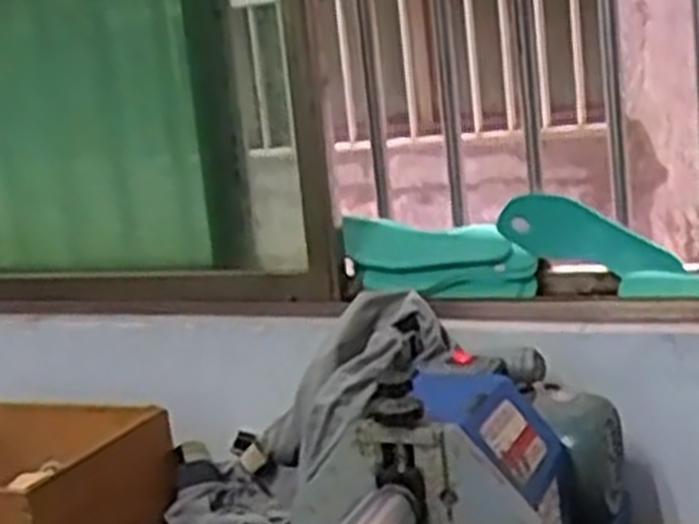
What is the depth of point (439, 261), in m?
1.369
